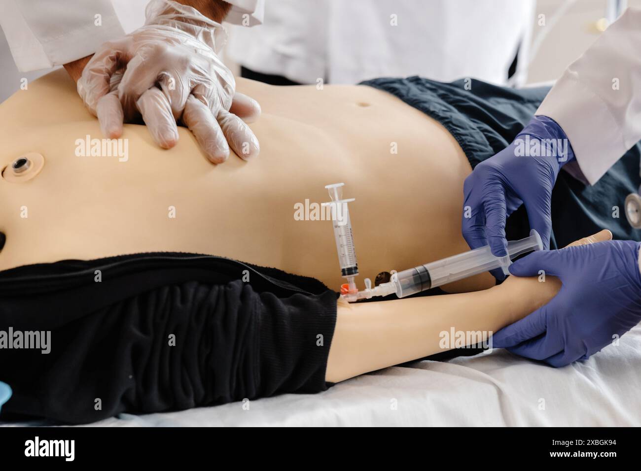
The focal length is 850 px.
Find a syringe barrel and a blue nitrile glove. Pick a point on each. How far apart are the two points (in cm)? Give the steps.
Syringe barrel: at (458, 266), depth ≈ 80.2 cm
Blue nitrile glove: at (515, 186), depth ≈ 83.6 cm
Offset in the image plane ≈ 9.9 cm
Depth offset = 83.6 - 80.2 = 3.4 cm
Distance = √(offset in the image plane² + depth offset²) = √(9.9² + 3.4²) = 10.5 cm
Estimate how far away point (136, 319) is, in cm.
67.2
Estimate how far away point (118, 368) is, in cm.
65.8
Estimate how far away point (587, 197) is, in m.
0.92
